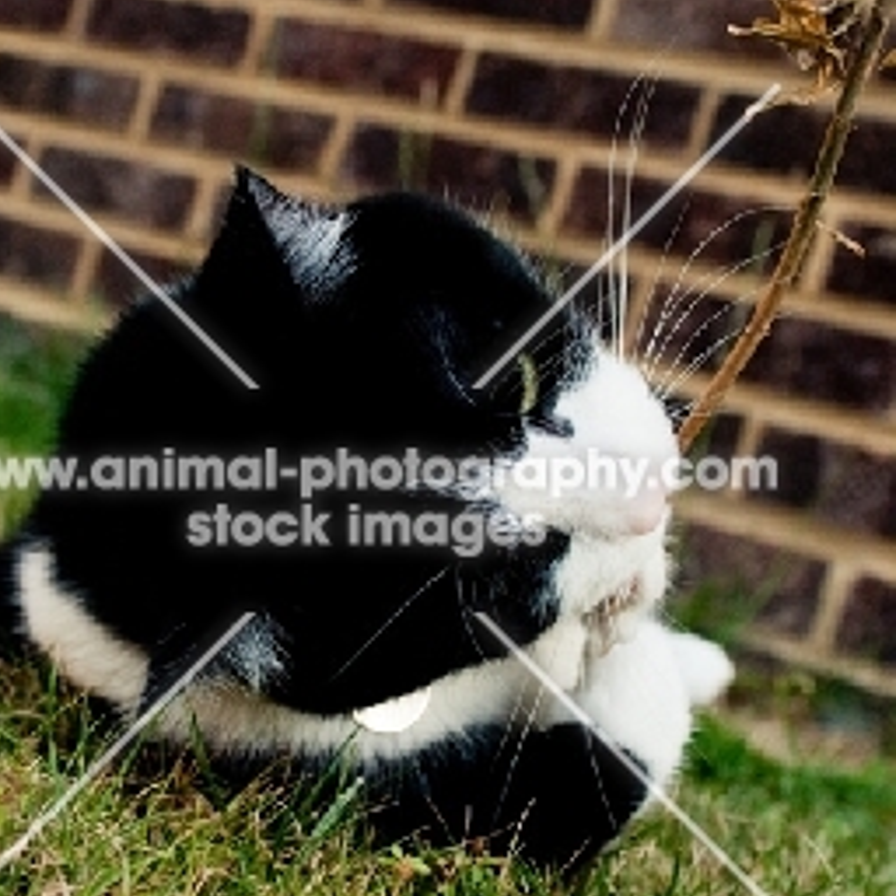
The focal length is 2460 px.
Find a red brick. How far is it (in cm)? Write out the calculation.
Pixel: (572, 99)
Edge pixels: (474, 82), (691, 117)
Apparent size = √((691 − 474)² + (117 − 82)²) = 220 px
True size ≈ 20.0 cm
Distance = focal length × true size ÷ apparent size = 2460 × 20.0 ÷ 220 = 223.6 cm
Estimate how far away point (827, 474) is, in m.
2.103
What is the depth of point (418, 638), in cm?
147.3
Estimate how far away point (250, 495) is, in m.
1.470
